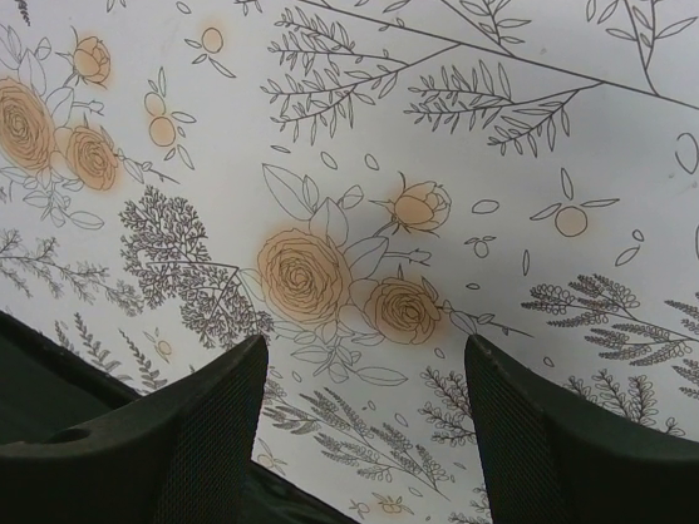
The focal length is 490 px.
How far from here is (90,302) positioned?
24.7cm

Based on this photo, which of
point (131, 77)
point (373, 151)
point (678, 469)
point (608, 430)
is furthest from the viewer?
point (131, 77)

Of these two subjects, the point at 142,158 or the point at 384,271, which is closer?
the point at 384,271

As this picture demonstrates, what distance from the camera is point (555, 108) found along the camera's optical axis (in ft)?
0.445

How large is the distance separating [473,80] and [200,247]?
125mm

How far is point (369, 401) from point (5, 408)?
0.263 m

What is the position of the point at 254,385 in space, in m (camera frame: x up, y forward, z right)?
(-0.033, 0.133, -0.026)

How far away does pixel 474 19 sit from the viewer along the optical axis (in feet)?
0.448

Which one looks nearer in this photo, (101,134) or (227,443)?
(227,443)

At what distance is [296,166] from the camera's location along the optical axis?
6.88 inches

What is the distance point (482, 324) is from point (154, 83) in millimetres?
148

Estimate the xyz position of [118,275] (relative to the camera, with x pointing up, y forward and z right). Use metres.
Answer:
(-0.006, 0.232, -0.107)

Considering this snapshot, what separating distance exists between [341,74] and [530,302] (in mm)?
94

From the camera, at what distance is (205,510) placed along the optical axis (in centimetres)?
9.4

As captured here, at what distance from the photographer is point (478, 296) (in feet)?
0.536

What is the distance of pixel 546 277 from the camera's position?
5.98 inches

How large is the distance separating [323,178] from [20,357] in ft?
0.788

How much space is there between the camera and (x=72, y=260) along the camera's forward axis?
24.2cm

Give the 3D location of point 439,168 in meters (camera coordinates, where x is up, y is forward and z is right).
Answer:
(0.029, 0.154, 0.028)

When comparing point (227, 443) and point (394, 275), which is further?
point (394, 275)

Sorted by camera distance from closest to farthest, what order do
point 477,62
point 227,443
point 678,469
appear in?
point 678,469 → point 227,443 → point 477,62

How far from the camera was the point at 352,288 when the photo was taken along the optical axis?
182 millimetres

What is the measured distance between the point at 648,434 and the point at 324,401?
5.88 inches
